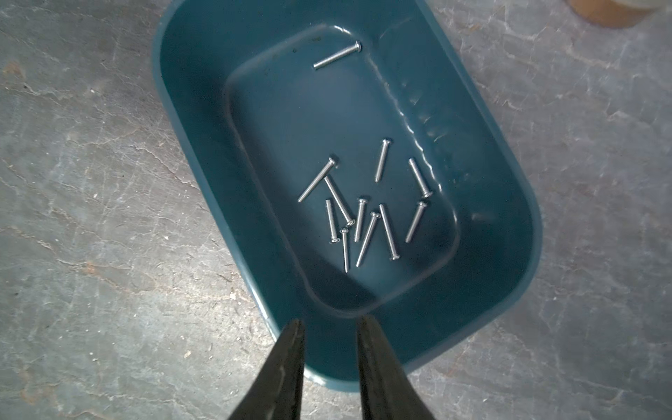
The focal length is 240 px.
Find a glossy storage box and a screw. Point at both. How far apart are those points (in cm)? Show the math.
Glossy storage box: at (262, 116), depth ≈ 20.4 cm
Screw: at (355, 47), depth ≈ 20.5 cm
Gap across the image ≈ 9.8 cm
Depth gap = 20.5 - 20.4 = 0.1 cm
Distance = √(gap across the image² + depth gap²) = √(9.8² + 0.1²) = 9.8 cm
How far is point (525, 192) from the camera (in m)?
0.135
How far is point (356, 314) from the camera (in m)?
0.189
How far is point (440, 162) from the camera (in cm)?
19.1
